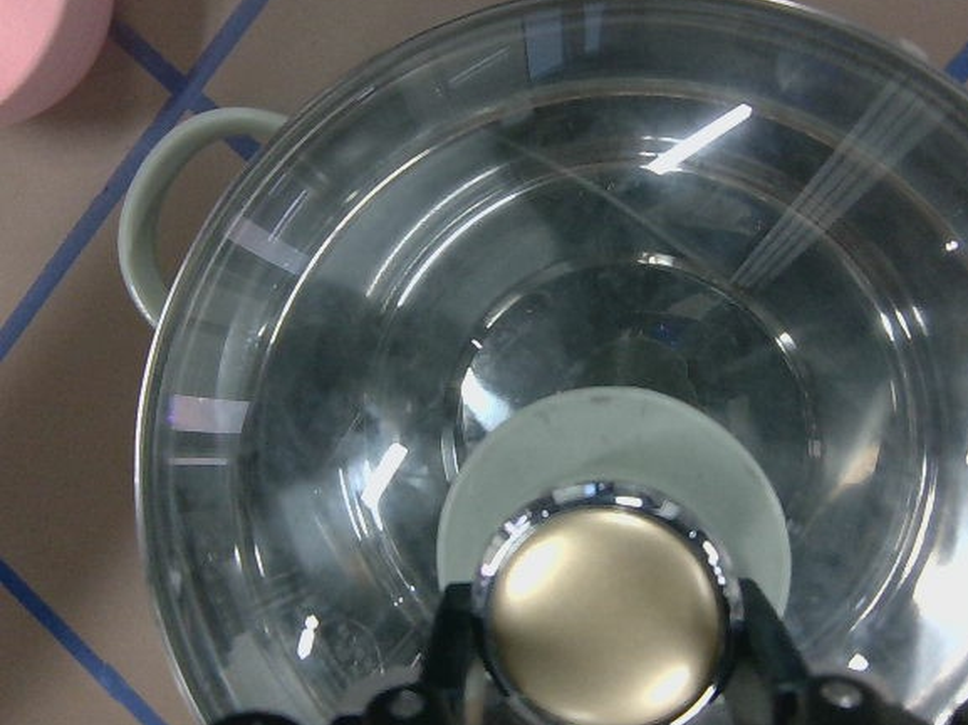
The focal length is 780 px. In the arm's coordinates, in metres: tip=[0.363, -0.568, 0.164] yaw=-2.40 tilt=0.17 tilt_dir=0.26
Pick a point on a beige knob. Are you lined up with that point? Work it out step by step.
Beige knob: pixel (606, 618)
Where the gripper would land: (599, 623)
Offset right in the picture ≈ 0.004 m
Offset up in the picture ≈ 0.010 m
Picture right, in the arm's axes = (cos(yaw), sin(yaw)) = (cos(-2.40), sin(-2.40)) = (-0.737, -0.675)
Picture up, in the arm's axes = (-sin(yaw), cos(yaw)) = (0.675, -0.737)
Move = offset right × picture right + offset up × picture up = 0.004 × (-0.737, -0.675) + 0.010 × (0.675, -0.737) = (0.004, -0.010) m
New position = tip + move = (0.363, -0.568) + (0.004, -0.010) = (0.367, -0.578) m
Length of the move = √(0.004² + (-0.010)²) = 0.011 m
Lined up (within 0.02 m)? 0.011 < 0.02, so yes
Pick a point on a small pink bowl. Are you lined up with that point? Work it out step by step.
Small pink bowl: pixel (72, 26)
Where the gripper would land: (599, 623)
Offset right in the picture ≈ -0.205 m
Offset up in the picture ≈ 0.179 m
Picture right, in the arm's axes = (cos(yaw), sin(yaw)) = (cos(-2.40), sin(-2.40)) = (-0.737, -0.675)
Picture up, in the arm's axes = (-sin(yaw), cos(yaw)) = (0.675, -0.737)
Move = offset right × picture right + offset up × picture up = -0.205 × (-0.737, -0.675) + 0.179 × (0.675, -0.737) = (0.272, 0.006) m
New position = tip + move = (0.363, -0.568) + (0.272, 0.006) = (0.635, -0.562) m
Length of the move = √(0.272² + 0.006²) = 0.272 m
Lined up (within 0.02 m)? 0.272 ≥ 0.02, so no
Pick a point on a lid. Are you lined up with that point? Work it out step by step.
Lid: pixel (698, 195)
Where the gripper would land: (599, 623)
Offset right in the picture ≈ 0.026 m
Offset up in the picture ≈ 0.101 m
Picture right, in the arm's axes = (cos(yaw), sin(yaw)) = (cos(-2.40), sin(-2.40)) = (-0.737, -0.675)
Picture up, in the arm's axes = (-sin(yaw), cos(yaw)) = (0.675, -0.737)
Move = offset right × picture right + offset up × picture up = 0.026 × (-0.737, -0.675) + 0.101 × (0.675, -0.737) = (0.049, -0.092) m
New position = tip + move = (0.363, -0.568) + (0.049, -0.092) = (0.412, -0.660) m
Length of the move = √(0.049² + (-0.092)²) = 0.104 m
Lined up (within 0.02 m)? 0.104 ≥ 0.02, so no
